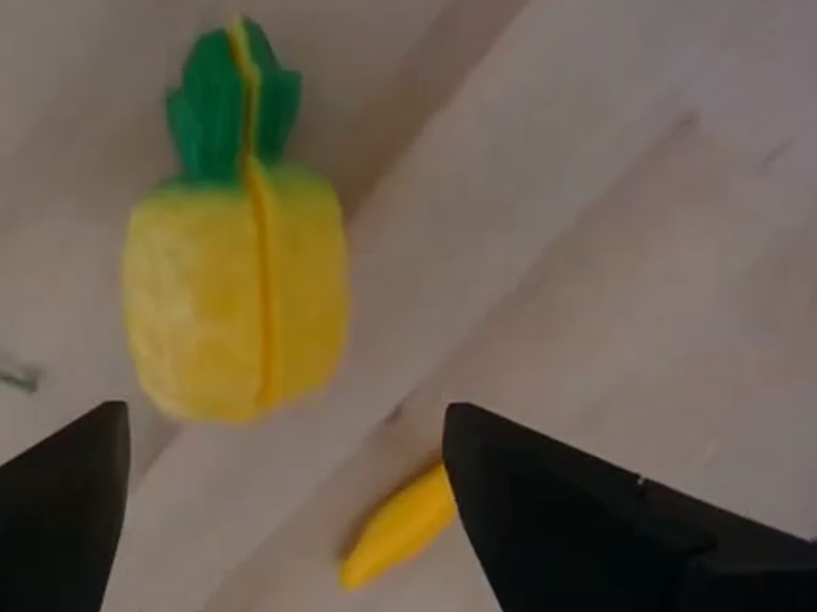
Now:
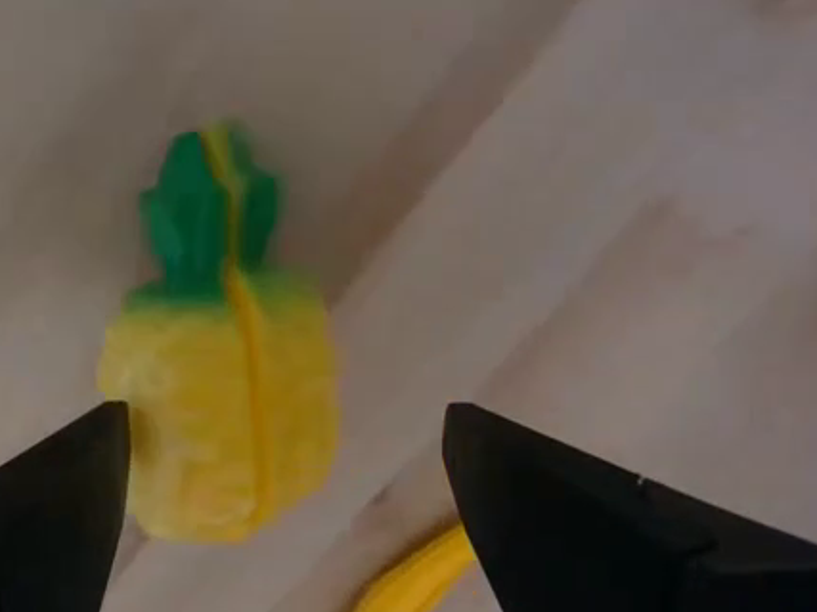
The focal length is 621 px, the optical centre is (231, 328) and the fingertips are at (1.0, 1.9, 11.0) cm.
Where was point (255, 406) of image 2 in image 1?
[265, 286]
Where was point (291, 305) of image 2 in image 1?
[305, 194]
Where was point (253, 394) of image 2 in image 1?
[264, 275]
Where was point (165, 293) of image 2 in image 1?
[184, 180]
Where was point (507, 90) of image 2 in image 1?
[524, 6]
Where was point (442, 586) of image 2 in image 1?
[445, 513]
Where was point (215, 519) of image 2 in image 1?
[224, 394]
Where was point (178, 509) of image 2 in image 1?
[193, 382]
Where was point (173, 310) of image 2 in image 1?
[188, 195]
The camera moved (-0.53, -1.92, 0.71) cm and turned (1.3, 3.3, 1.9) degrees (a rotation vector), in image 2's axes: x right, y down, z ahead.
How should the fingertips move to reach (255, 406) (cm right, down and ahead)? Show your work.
In image 1: (265, 286)
Lens distortion: small
Corrected for the turn = (265, 286) rotated by (-1.3, -3.3, -1.9) degrees = (228, 300)
Disparity in y = 300 − 406 = -106 px
Pixels from centre = 300 − 328 = -28 px
Depth = (focal length × move down − pixels from centre × move ahead) ÷ disparity = (621 × (-1.92) − (-28) × 0.71) ÷ (-106) = (-1192.32 − (-19.88)) ÷ (-106) = -1172.44 ÷ (-106) = 11.1 cm
Right of the camera = (x − centre x) × depth ÷ focal length = (255 − 231) × 11.1 ÷ 621 = 0.4 cm
Down from the camera = (y − centre y) × depth ÷ focal length = (406 − 328) × 11.1 ÷ 621 = 1.4 cm
Offset = (right, down, depth) − fingertips = (0.4, 1.4, 11.1) − (1.0, 1.9, 11.0) = (-0.6, -0.5, 0.1) cm
Is that point where the fingertips would close? yes
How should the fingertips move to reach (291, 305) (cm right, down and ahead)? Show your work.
In image 1: (305, 194)
Lens distortion: small
Corrected for the turn = (305, 194) rotated by (-1.3, -3.3, -1.9) degrees = (264, 208)
Disparity in y = 208 − 305 = -97 px
Pixels from centre = 208 − 328 = -120 px
Depth = (focal length × move down − pixels from centre × move ahead) ÷ disparity = (621 × (-1.92) − (-120) × 0.71) ÷ (-97) = (-1192.32 − (-85.2)) ÷ (-97) = -1107.12 ÷ (-97) = 11.4 cm
Right of the camera = (x − centre x) × depth ÷ focal length = (291 − 231) × 11.4 ÷ 621 = 1.1 cm
Down from the camera = (y − centre y) × depth ÷ focal length = (305 − 328) × 11.4 ÷ 621 = -0.4 cm
Offset = (right, down, depth) − fingertips = (1.1, -0.4, 11.4) − (1.0, 1.9, 11.0) = (0.1, -2.3, 0.4) cm
Is that point where the fingertips would close? no
